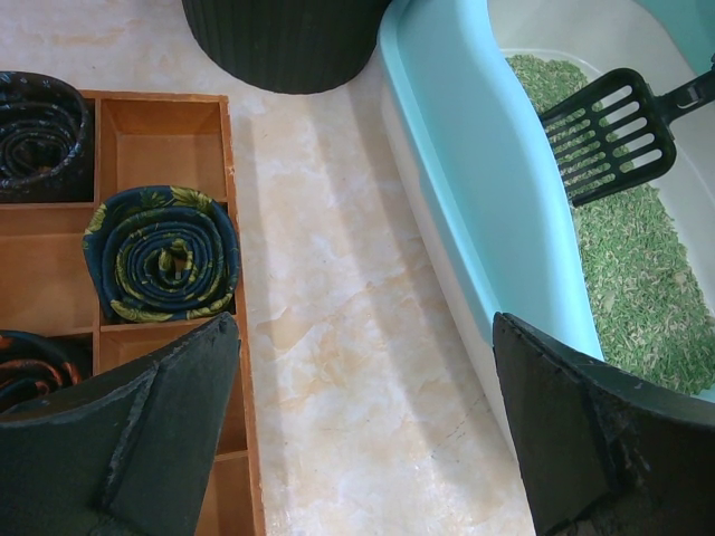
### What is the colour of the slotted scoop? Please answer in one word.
Black

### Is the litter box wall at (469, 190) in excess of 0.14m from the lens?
yes

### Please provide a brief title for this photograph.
Rolled ties beside a litter box

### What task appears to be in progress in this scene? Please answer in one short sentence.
The gripper appears to be positioned for either organising rolled fabric items in a compartmented tray or tending to a litter box.

